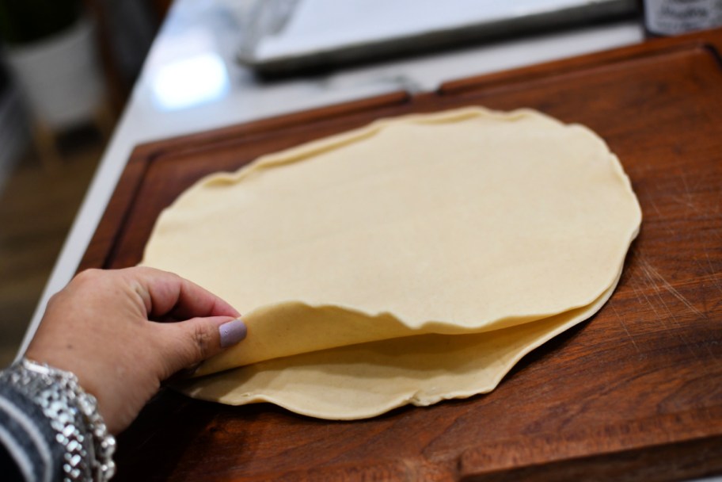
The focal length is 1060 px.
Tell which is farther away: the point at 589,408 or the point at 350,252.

My answer is the point at 350,252.

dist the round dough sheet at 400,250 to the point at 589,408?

roughly 5.7 inches

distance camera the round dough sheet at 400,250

That's 23.1 inches.

